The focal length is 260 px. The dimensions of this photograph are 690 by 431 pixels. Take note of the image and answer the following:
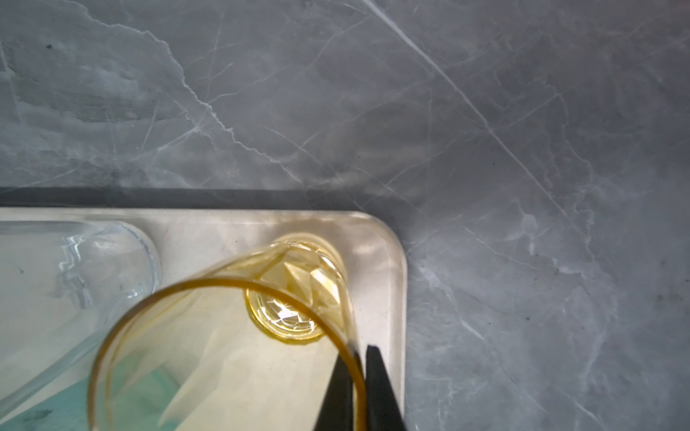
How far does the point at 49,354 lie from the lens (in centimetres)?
18.3

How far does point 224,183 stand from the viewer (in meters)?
0.173

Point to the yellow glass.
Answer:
[298, 276]

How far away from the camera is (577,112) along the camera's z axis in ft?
0.536

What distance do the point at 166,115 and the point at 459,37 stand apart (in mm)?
190

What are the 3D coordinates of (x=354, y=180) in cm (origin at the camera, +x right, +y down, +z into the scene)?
(0.7, -2.2, 17.1)

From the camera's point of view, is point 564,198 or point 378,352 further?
point 564,198

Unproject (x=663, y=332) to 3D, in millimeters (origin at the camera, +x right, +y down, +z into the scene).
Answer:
(224, 78, 175)

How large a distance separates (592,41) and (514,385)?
222 mm

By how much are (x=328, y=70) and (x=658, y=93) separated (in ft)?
0.711

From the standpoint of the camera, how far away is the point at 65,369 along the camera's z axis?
0.182 meters

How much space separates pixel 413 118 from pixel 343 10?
76mm

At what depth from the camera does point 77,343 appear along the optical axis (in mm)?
182

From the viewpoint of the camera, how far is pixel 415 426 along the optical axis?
0.608 ft

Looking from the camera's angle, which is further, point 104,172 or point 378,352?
point 104,172

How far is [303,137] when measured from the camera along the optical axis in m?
0.169

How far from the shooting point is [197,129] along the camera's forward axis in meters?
0.170
